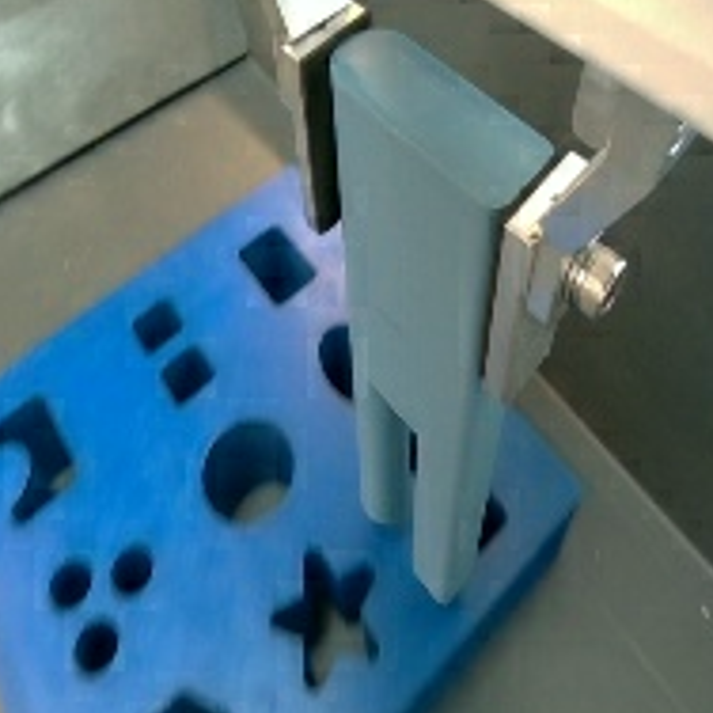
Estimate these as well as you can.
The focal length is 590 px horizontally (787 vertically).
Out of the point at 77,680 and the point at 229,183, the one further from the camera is the point at 229,183.
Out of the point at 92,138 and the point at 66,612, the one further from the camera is the point at 92,138.
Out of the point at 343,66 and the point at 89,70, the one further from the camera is the point at 89,70.
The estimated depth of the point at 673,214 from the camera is 0.260m.
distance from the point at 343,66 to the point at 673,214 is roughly 0.198m
